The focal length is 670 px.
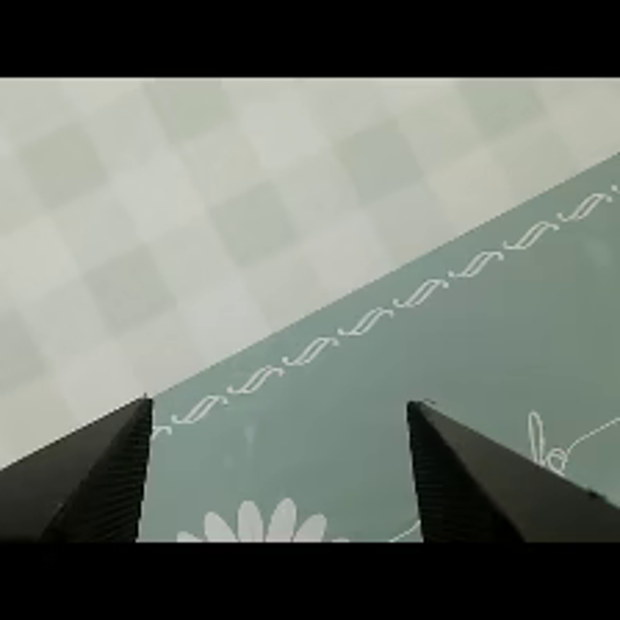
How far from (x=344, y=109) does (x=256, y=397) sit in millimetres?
169

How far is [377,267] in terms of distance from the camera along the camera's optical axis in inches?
14.74

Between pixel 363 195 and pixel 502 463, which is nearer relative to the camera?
pixel 502 463

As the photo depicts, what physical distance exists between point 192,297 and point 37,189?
0.341ft

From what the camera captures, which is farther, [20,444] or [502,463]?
[20,444]

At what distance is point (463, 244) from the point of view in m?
0.38

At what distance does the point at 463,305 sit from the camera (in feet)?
1.24

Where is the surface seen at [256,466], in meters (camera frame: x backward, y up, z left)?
(-0.370, -0.081, 0.018)

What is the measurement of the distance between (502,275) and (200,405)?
0.608 ft

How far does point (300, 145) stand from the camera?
14.67 inches

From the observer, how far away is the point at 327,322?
37.3cm

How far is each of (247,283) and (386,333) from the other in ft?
0.27

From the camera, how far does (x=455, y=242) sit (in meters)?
0.38

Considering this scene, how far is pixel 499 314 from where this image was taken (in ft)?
1.24

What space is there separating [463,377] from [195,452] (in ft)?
0.51

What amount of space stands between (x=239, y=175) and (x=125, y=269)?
0.08m

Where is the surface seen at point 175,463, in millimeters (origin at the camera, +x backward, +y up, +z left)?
(-368, -79, 63)

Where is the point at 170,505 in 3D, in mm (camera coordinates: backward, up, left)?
(-368, -102, 66)

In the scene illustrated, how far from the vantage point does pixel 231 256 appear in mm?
371

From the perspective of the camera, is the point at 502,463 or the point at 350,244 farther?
the point at 350,244

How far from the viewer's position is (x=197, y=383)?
1.213ft
